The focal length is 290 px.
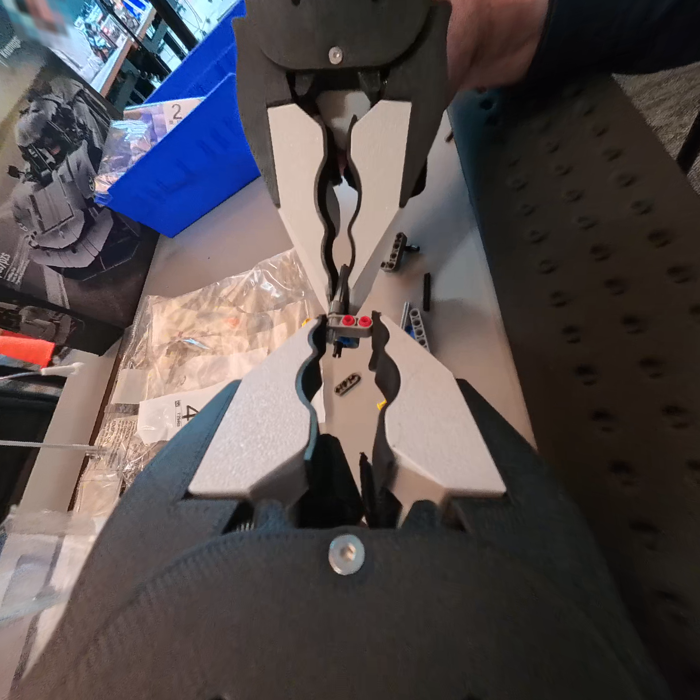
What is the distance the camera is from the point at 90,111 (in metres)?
0.472

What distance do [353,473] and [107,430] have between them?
29.0cm

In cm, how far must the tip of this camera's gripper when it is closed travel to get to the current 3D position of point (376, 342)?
3.0

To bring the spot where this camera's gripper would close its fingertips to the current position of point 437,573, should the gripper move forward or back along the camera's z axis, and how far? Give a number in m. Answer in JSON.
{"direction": "back", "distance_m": 0.105}

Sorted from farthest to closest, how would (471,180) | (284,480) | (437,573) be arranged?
(471,180) > (284,480) > (437,573)

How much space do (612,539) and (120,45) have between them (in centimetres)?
344.2

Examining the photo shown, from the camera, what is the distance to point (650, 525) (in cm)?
11.5

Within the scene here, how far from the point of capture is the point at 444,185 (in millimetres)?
250

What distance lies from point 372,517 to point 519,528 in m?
0.129

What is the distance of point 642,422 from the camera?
12.6 centimetres

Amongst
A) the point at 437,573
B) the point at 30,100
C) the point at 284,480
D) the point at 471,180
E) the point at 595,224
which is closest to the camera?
the point at 437,573

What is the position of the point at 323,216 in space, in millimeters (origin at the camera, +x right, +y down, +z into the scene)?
(-13, -66, 145)

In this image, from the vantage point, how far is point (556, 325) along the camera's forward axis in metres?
0.154

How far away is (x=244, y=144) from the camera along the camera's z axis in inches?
14.72

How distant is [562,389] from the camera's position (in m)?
0.144

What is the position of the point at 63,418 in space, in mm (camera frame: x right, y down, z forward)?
(-454, 108, 465)

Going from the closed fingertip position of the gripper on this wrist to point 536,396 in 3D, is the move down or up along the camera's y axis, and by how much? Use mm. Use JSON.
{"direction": "down", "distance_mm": 40}

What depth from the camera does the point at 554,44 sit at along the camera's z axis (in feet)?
0.586

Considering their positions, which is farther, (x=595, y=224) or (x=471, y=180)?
(x=471, y=180)

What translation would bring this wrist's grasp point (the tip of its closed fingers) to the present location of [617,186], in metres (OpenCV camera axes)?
(0.149, -0.076, 0.013)

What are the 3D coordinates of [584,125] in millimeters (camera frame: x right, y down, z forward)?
(148, -142, 185)

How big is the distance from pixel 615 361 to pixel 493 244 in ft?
0.323

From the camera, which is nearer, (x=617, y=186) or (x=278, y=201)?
(x=278, y=201)

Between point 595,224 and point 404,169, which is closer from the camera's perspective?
point 404,169

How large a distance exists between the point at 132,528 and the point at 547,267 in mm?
205

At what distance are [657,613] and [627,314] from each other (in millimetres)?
120

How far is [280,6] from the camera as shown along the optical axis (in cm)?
11.5
